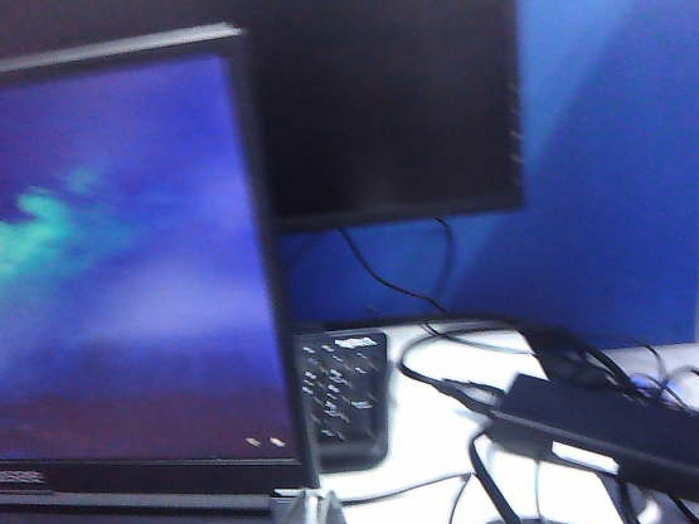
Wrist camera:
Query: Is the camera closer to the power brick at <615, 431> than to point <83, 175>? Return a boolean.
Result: False
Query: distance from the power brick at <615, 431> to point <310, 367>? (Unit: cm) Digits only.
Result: 22.0
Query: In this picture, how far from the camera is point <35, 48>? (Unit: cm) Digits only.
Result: 41.6
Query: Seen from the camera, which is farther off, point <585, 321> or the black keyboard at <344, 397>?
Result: point <585, 321>
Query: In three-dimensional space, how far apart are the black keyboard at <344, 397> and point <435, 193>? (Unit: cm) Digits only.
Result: 16.1
